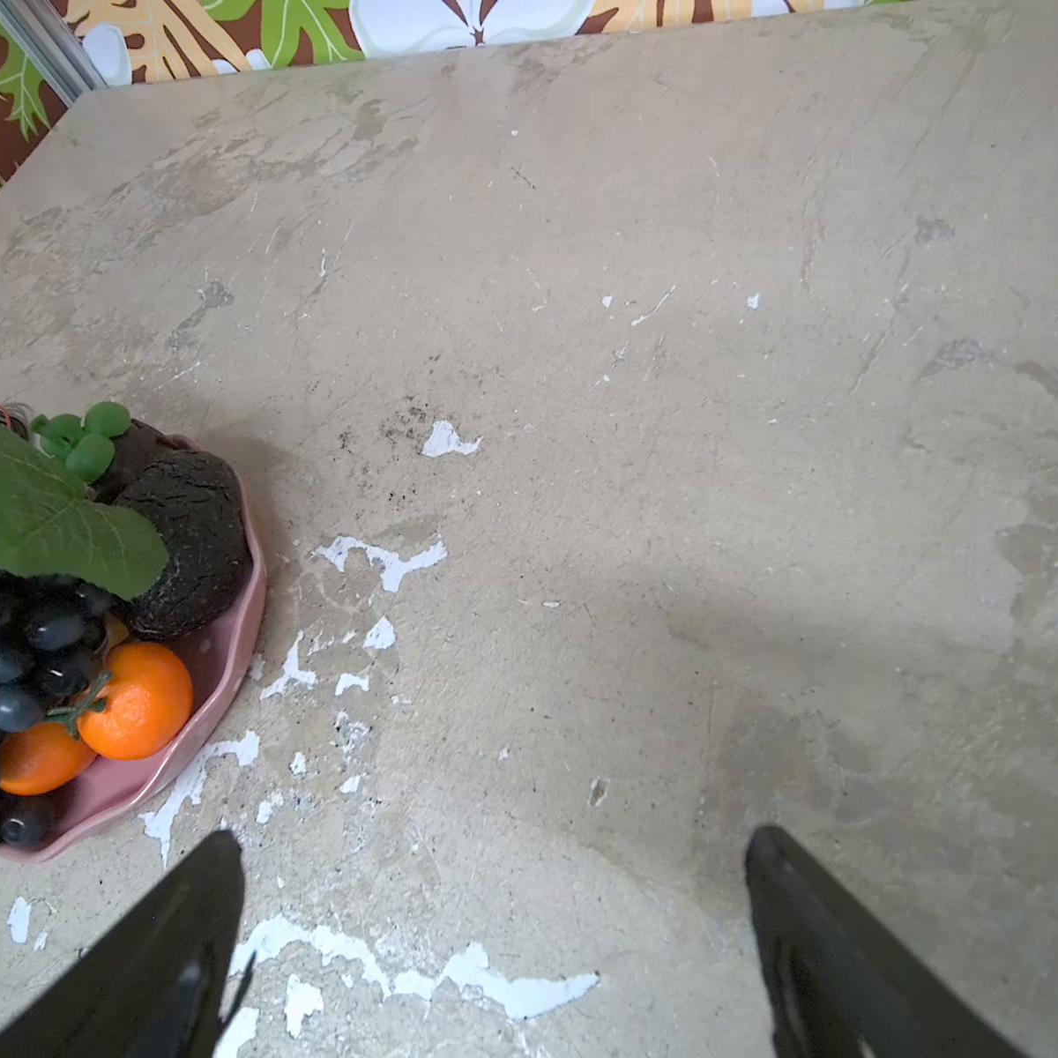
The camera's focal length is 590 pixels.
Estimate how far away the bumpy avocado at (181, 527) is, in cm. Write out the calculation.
Physical span: about 7.5 cm
Opposite edges: (179, 451), (185, 634)
Span in the image = sqrt((185 - 179)^2 + (634 - 451)^2) = 183 px
Distance from the camera = focal length * physical span / span in the image = 590 * 7.5 / 183 = 24.2 cm
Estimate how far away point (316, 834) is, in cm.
23.7
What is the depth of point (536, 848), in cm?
21.5
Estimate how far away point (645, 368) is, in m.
0.290
